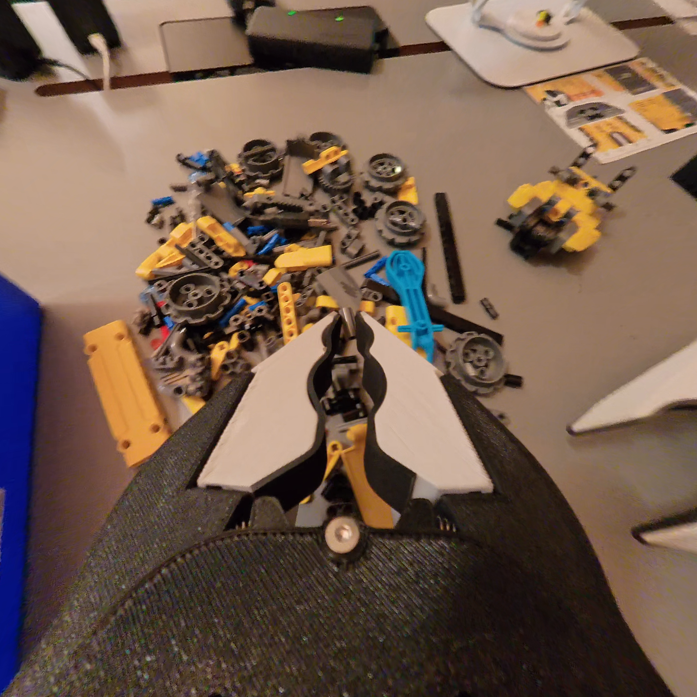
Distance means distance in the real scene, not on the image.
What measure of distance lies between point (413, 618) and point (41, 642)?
7.49 inches

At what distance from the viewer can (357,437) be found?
6.38 inches

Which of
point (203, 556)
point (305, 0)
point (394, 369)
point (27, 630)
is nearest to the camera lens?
point (203, 556)

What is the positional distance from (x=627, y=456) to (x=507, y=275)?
5.47 inches

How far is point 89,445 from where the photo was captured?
163mm

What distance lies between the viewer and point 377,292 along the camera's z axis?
0.673 feet

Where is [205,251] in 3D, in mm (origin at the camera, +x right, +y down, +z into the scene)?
(-99, -67, 202)

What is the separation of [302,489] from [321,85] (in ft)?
1.250

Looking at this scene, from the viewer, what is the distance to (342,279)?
0.651 ft

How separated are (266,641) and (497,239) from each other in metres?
0.270

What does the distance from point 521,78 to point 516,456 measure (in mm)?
433

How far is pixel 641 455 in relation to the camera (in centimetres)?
18.0

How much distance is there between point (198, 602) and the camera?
44 mm

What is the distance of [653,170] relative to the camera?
281 millimetres

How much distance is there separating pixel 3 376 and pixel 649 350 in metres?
0.395

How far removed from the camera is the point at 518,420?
0.184 metres

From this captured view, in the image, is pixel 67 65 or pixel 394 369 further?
pixel 67 65

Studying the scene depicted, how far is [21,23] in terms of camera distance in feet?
0.861

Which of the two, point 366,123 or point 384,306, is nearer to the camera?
point 384,306

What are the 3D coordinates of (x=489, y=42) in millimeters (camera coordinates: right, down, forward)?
(164, -359, 345)

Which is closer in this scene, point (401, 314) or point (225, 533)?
point (225, 533)

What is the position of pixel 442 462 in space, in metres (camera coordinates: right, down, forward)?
(0.022, 0.027, 0.069)

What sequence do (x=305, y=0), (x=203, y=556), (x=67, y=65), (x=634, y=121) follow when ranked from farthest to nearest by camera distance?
(x=305, y=0) → (x=634, y=121) → (x=67, y=65) → (x=203, y=556)
